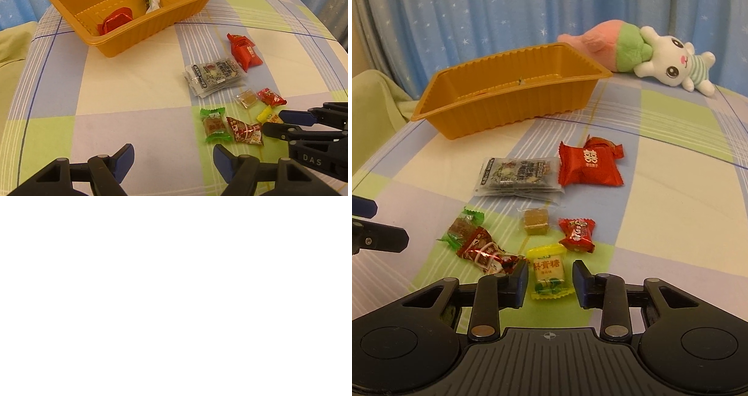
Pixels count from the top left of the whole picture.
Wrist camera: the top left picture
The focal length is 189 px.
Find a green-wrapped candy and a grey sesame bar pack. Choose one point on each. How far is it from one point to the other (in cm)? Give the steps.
Green-wrapped candy: pixel (214, 126), depth ≈ 20.9 cm
Grey sesame bar pack: pixel (213, 74), depth ≈ 23.9 cm
Offset in the image plane ≈ 6.3 cm
Depth offset = 23.9 - 20.9 = 3.0 cm
Distance = √(offset in the image plane² + depth offset²) = √(6.3² + 3.0²) = 7.0 cm
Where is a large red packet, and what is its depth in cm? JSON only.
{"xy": [244, 53], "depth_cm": 26.0}
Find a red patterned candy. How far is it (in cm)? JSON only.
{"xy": [245, 131], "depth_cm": 20.5}
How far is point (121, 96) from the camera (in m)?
0.233
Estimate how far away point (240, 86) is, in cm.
26.1
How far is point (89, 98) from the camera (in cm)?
22.6
